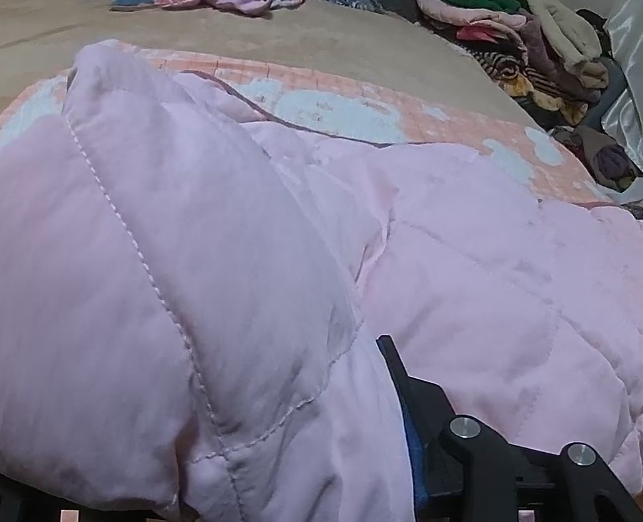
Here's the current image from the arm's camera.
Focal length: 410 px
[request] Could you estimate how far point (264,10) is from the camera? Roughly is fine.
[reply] 101 centimetres
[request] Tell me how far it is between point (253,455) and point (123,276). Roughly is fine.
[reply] 4 centimetres
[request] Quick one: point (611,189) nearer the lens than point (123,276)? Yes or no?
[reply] No
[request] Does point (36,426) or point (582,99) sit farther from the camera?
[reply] Point (582,99)
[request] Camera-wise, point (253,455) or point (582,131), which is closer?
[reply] Point (253,455)
